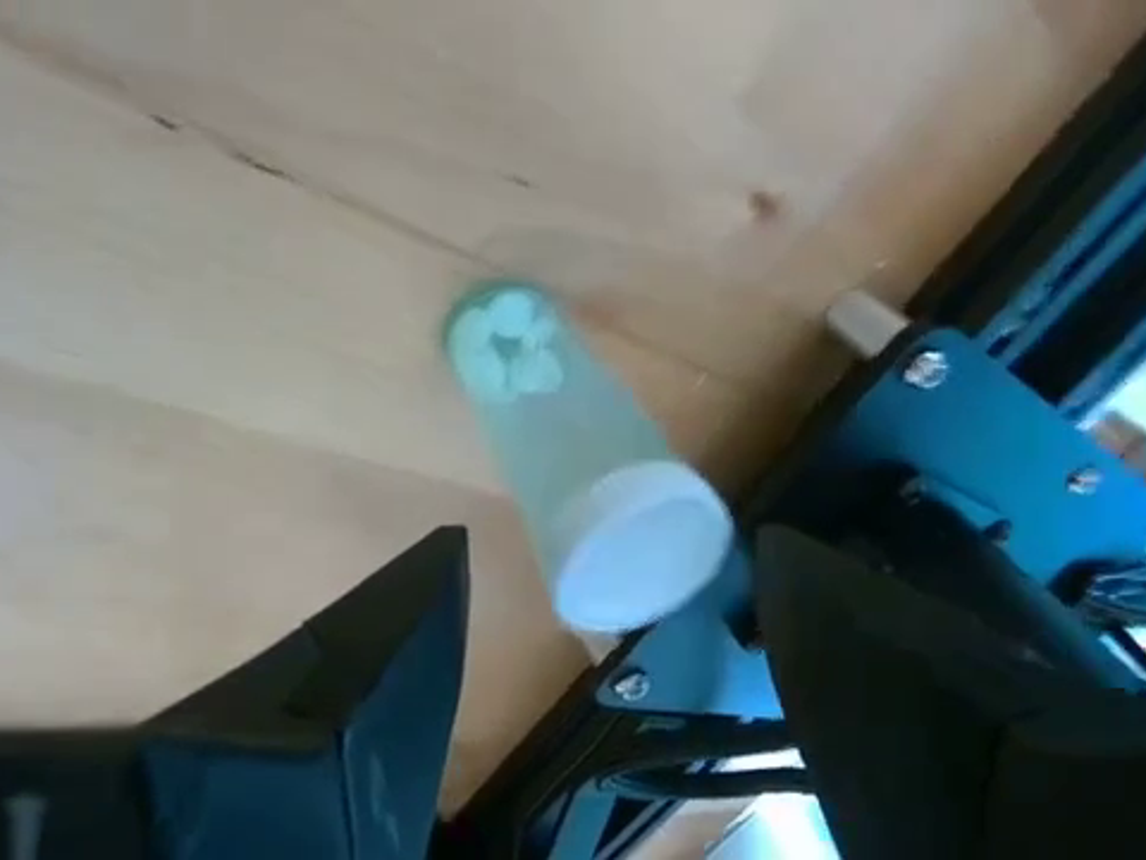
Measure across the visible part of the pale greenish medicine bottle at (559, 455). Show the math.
Real size ≈ 2.4 cm
Opposite edges: (503, 480), (648, 417)
Size in pixels = √((648 - 503)² + (480 - 417)²) = 158 px
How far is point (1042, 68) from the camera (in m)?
0.159
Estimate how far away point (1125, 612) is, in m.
0.281
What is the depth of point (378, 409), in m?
0.151
